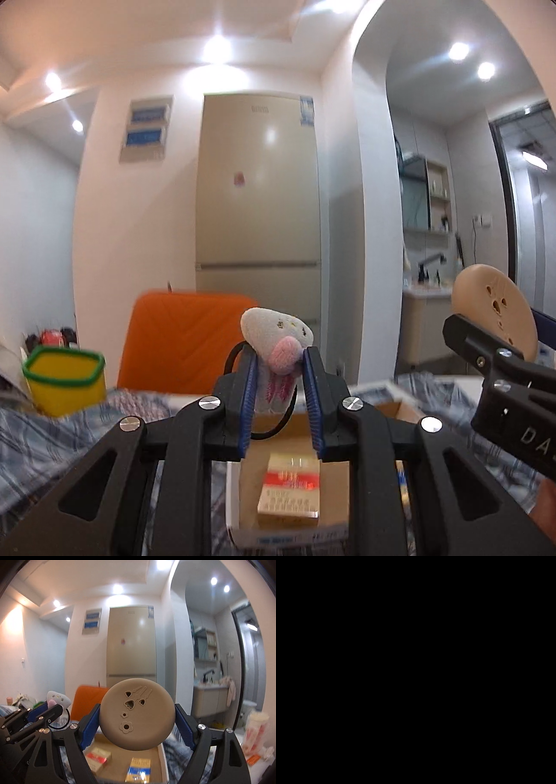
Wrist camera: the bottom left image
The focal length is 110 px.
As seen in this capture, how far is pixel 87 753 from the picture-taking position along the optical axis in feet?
0.785

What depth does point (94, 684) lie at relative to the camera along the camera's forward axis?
1.547m

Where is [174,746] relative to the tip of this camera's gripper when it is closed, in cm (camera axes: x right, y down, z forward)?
(10.9, 17.7, 12.8)

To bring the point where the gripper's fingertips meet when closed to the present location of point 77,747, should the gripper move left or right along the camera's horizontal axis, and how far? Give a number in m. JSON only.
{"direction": "left", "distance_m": 0.041}

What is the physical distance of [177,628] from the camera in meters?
1.151

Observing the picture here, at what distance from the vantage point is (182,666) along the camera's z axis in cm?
116.2

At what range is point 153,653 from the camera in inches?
42.19

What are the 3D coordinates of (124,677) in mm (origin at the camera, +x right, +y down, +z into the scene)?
(-136, 9, 1061)

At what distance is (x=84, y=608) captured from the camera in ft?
4.958

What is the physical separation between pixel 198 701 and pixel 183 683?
1.205 feet

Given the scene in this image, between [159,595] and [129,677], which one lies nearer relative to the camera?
[129,677]

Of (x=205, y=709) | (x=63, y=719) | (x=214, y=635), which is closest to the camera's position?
(x=63, y=719)

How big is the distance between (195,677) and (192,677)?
7.5cm

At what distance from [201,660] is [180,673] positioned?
806mm

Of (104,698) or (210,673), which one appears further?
(210,673)

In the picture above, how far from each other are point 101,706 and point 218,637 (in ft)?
7.930

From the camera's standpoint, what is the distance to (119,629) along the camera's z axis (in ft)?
3.444

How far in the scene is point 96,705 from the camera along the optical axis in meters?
0.106

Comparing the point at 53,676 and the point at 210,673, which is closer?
the point at 210,673

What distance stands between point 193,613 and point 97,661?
6.515ft

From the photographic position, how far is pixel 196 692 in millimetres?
1250

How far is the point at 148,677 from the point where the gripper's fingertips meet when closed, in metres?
0.947

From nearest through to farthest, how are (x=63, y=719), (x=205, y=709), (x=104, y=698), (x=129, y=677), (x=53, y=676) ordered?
(x=104, y=698) → (x=63, y=719) → (x=129, y=677) → (x=205, y=709) → (x=53, y=676)

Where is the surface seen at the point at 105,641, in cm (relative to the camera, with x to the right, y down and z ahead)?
(-51.1, -54.7, 154.2)

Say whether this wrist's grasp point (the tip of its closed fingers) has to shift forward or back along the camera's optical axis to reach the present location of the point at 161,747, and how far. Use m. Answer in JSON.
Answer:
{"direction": "forward", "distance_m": 0.119}

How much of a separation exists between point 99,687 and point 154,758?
0.460 meters

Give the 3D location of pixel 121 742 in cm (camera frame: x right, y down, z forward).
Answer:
(-1.5, 6.0, 8.3)
